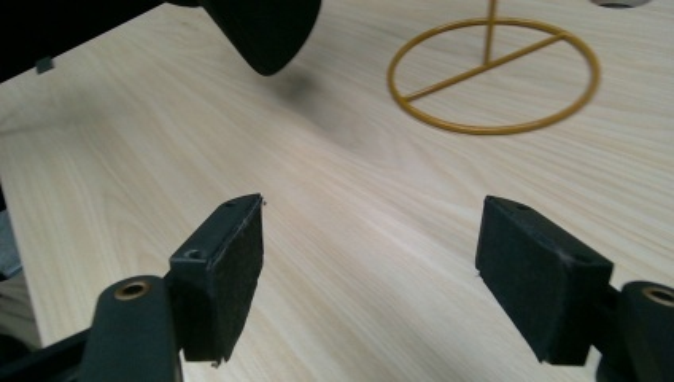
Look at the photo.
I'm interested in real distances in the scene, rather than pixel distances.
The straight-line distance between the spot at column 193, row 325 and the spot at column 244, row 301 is 1.7 centimetres.
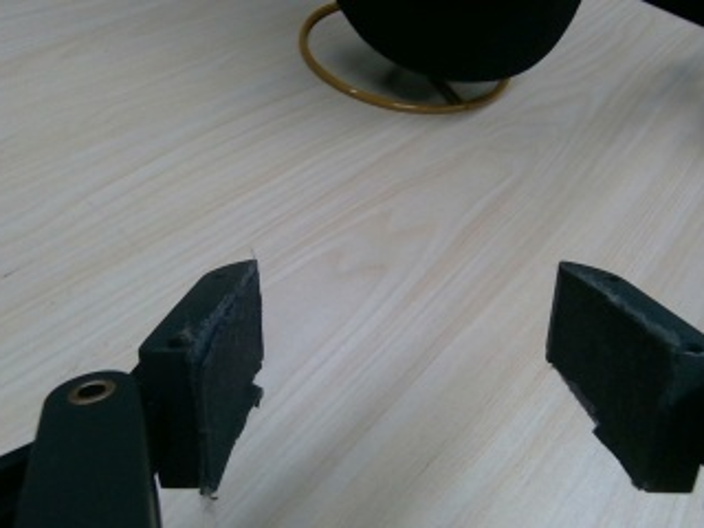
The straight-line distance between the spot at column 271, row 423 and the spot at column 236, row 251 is 8.6 centimetres.
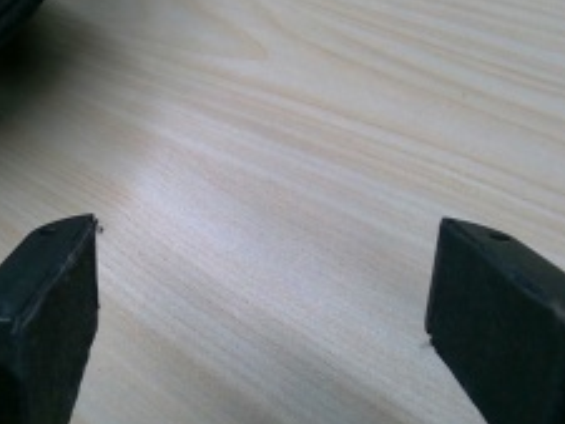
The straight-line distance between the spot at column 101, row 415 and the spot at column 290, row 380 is 4.6 centimetres.
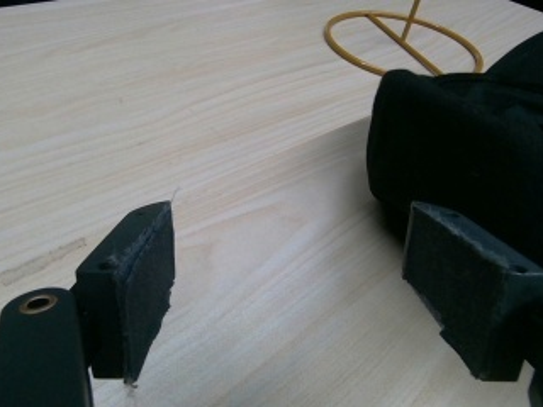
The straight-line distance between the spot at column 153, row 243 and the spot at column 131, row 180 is 14.5 centimetres.
